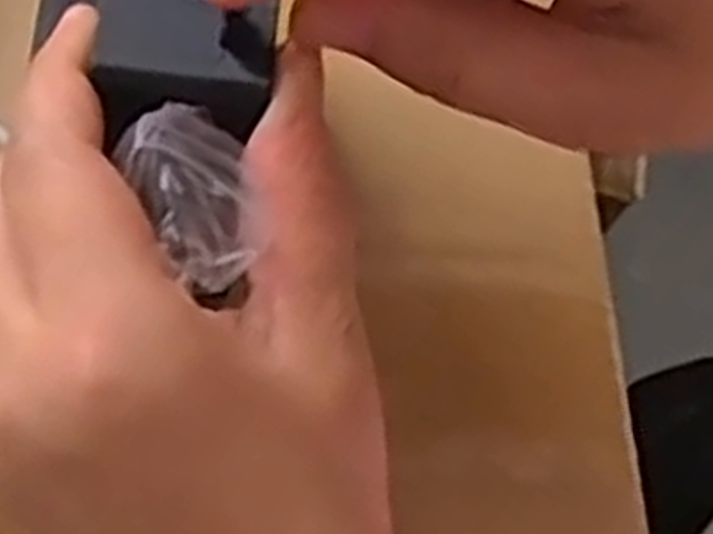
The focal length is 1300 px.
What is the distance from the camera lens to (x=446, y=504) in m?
0.290

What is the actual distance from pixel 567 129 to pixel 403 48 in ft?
0.103

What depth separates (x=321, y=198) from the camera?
0.234 meters

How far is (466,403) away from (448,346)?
1.4 cm

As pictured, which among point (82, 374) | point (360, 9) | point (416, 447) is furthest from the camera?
point (416, 447)

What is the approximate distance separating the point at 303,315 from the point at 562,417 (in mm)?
106

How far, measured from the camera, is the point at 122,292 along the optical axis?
202 millimetres

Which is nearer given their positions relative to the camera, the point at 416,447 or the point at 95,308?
the point at 95,308

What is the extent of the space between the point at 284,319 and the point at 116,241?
0.037 m

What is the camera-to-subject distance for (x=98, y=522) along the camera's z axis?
0.213 meters

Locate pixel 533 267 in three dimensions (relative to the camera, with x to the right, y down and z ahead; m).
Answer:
(0.042, 0.001, 0.329)

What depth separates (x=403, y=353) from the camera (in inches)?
11.90

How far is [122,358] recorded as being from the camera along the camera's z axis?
0.199m

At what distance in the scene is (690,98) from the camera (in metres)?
0.231

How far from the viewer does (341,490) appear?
225 mm

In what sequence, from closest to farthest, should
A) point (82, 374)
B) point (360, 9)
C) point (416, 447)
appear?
1. point (82, 374)
2. point (360, 9)
3. point (416, 447)

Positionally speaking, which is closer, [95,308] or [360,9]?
[95,308]

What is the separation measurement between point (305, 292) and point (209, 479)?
0.042m

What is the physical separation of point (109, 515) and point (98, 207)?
0.051 m

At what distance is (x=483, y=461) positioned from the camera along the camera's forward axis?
0.982 feet

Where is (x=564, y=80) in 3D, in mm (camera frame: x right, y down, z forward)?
(34, -31, 231)

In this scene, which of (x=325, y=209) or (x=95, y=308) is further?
(x=325, y=209)

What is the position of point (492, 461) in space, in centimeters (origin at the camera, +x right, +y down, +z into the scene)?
(3.0, 4.4, 30.1)
